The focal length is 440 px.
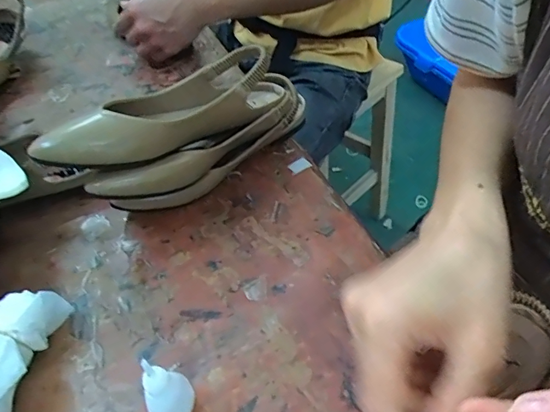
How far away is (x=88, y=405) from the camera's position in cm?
31.7

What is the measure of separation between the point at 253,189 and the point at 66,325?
214 millimetres

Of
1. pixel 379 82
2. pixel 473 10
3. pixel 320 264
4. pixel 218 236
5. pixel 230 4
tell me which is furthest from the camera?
pixel 379 82

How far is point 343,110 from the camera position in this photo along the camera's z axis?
2.380 ft

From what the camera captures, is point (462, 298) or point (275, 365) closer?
point (462, 298)

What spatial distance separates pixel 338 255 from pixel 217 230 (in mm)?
119

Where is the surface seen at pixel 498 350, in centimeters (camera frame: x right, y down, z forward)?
(10.3, 6.7, 20.1)

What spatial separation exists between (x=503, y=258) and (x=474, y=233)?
18mm

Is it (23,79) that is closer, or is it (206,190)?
(206,190)

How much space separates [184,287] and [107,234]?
0.361 feet

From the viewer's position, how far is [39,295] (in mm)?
333

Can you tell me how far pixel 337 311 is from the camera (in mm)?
351

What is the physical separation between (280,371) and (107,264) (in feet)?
0.626

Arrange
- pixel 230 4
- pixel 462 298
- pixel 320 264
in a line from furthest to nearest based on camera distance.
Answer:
1. pixel 230 4
2. pixel 320 264
3. pixel 462 298

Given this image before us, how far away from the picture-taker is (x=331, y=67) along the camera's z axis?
744mm

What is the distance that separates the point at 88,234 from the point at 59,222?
4.0 centimetres

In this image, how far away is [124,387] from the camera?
0.321m

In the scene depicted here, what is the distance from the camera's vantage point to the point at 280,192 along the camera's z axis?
450 millimetres

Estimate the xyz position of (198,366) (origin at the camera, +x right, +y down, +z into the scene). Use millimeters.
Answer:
(-58, 121, 329)

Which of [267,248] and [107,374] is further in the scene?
[267,248]

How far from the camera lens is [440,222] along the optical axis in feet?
0.834

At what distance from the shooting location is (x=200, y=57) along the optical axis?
65.7 centimetres

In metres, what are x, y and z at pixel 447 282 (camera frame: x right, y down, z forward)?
(0.082, 0.036, 0.207)
